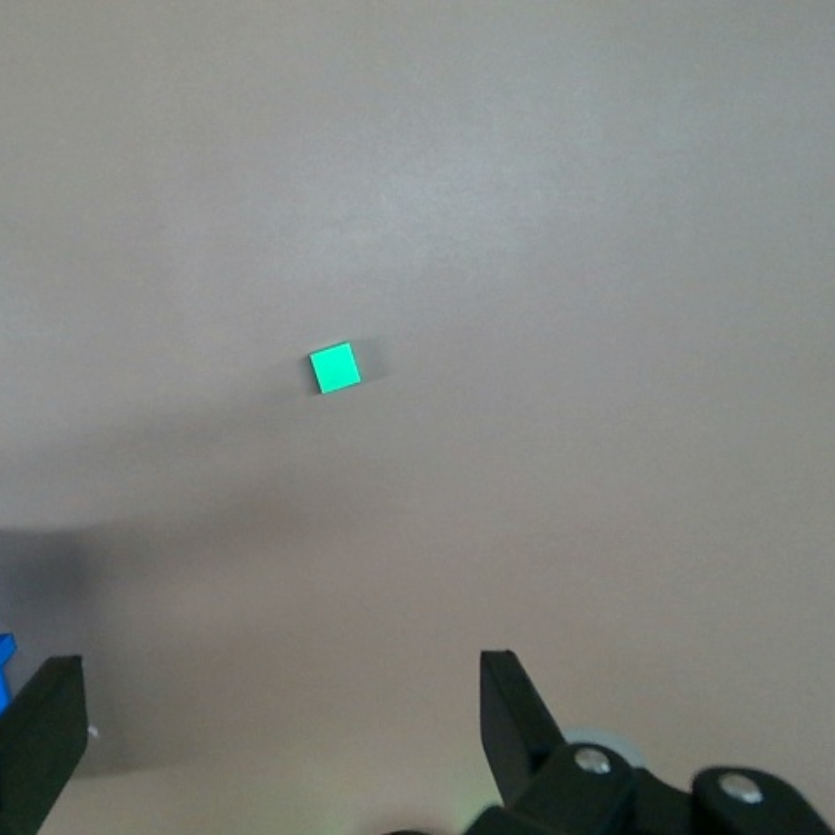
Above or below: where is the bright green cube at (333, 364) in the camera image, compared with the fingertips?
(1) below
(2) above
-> 2
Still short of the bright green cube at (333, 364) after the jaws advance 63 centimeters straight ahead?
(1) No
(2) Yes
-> 1
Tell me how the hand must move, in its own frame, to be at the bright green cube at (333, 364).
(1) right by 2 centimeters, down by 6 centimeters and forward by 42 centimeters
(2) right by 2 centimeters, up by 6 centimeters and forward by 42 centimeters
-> 2
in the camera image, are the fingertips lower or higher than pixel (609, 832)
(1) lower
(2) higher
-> 2
